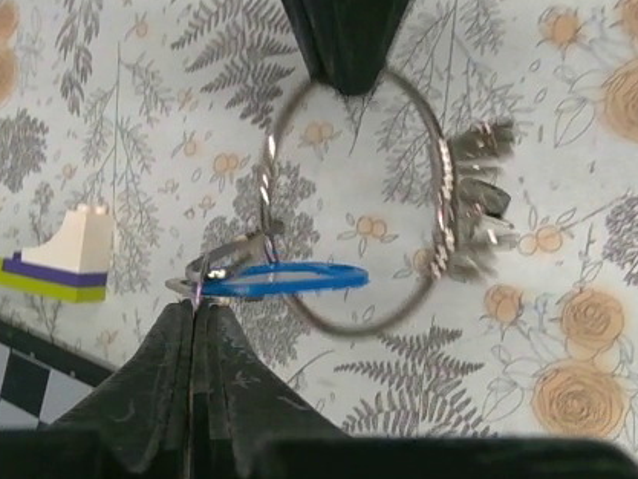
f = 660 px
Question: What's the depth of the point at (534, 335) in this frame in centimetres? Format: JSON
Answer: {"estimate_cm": 34.6}

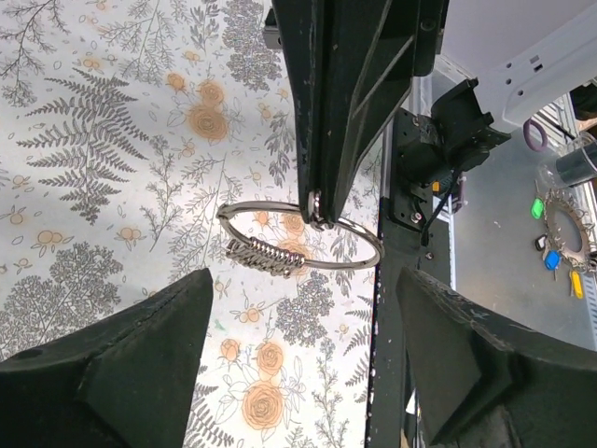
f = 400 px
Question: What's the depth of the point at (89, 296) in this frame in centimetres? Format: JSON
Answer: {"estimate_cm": 32.1}

